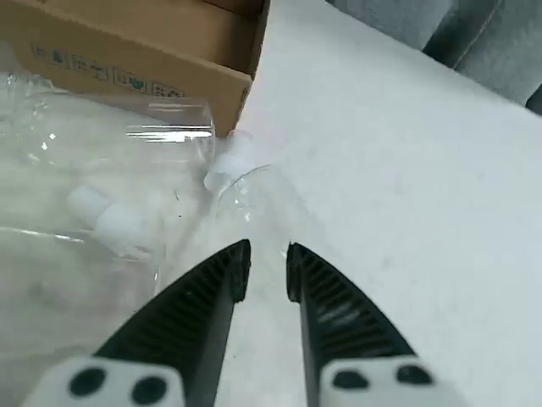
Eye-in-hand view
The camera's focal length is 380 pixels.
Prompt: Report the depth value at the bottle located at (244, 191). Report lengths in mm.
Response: 269 mm.

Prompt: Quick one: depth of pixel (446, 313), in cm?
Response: 27.5 cm.

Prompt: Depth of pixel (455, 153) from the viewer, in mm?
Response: 401 mm.

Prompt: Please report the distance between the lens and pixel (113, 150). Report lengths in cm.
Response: 25.0 cm.

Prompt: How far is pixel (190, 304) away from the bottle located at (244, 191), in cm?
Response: 17.2 cm.

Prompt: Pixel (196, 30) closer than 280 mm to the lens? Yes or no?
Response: No.

